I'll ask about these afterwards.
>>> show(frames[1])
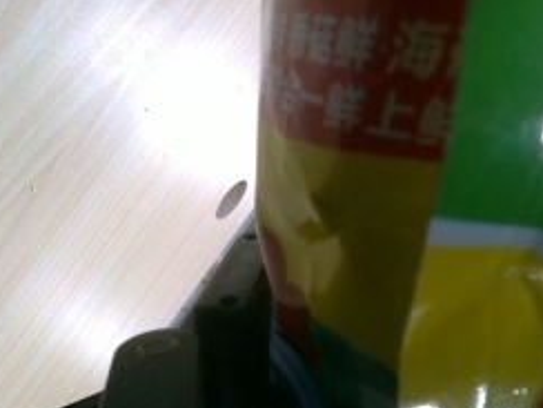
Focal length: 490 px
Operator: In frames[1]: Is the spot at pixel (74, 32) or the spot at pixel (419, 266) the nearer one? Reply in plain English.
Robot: Should be the spot at pixel (419, 266).
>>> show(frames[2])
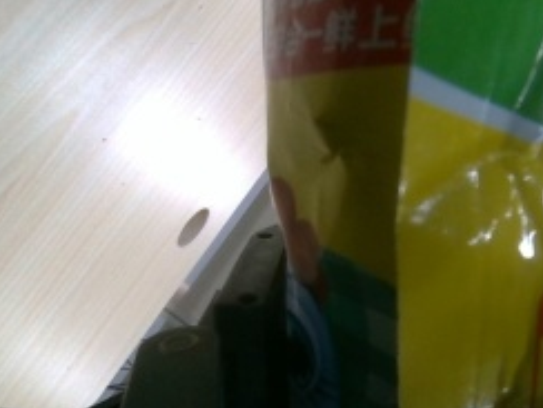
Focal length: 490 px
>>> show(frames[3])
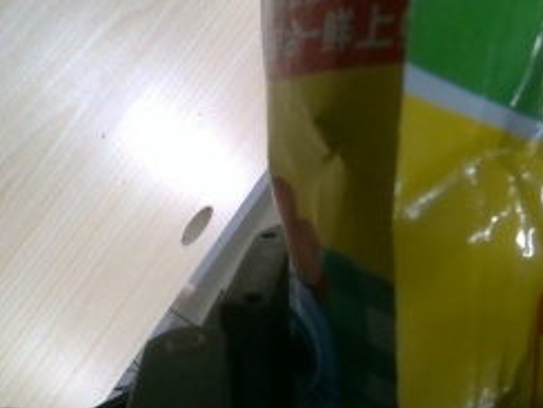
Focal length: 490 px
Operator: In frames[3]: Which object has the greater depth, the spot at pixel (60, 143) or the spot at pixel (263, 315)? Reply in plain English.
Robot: That would be the spot at pixel (60, 143).
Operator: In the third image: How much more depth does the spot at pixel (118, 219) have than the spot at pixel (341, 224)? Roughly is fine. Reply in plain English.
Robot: By about 33cm.
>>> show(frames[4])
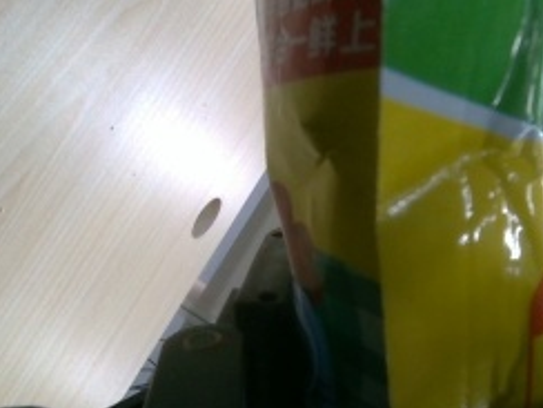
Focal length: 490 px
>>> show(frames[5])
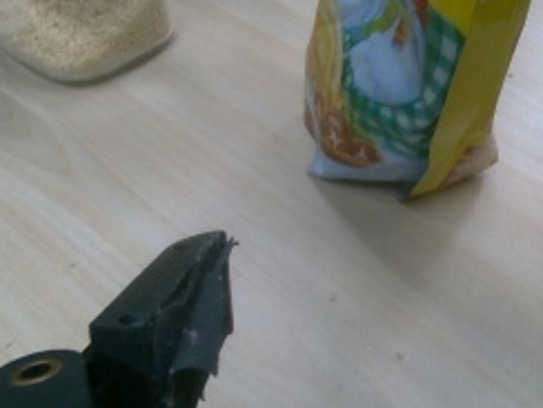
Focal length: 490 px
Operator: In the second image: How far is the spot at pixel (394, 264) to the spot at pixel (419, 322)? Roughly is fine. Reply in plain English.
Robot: roughly 1cm
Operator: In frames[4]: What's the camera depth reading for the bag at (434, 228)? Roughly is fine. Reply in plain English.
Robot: It's about 6cm away.
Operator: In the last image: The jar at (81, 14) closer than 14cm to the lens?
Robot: No.
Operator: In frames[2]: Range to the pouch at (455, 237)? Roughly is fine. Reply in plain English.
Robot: It's about 6cm away.
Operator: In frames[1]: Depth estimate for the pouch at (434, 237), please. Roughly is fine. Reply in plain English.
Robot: Looks like 6cm.
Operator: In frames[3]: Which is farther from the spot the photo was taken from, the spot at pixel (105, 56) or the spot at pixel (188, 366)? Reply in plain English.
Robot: The spot at pixel (105, 56), by depth.
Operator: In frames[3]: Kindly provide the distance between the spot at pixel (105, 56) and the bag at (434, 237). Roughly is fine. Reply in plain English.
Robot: Estimated: 26cm.
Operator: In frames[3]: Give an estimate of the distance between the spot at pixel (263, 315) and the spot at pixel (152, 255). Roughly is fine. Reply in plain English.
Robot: That's roughly 43cm.
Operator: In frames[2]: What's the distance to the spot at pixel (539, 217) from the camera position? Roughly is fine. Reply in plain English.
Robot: The spot at pixel (539, 217) sits about 6cm away.
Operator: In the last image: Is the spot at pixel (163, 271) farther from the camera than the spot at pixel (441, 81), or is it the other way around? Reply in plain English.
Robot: The spot at pixel (441, 81) is deeper.
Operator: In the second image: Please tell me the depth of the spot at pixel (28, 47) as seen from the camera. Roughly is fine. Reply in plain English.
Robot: Its depth is about 24cm.
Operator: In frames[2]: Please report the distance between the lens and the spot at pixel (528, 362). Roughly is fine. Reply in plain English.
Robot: The spot at pixel (528, 362) sits about 6cm away.
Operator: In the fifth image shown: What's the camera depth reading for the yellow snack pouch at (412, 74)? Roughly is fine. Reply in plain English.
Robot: 14cm, roughly.
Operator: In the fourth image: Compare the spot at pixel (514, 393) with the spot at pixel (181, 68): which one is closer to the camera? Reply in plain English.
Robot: The spot at pixel (514, 393) sits closer.
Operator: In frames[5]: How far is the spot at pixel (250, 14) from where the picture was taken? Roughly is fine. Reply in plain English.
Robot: Approximately 28cm.
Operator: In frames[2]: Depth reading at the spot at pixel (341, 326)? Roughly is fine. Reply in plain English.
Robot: Looks like 7cm.
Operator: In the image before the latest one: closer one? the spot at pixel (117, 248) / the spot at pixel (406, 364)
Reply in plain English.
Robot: The spot at pixel (406, 364) is closer to the camera.
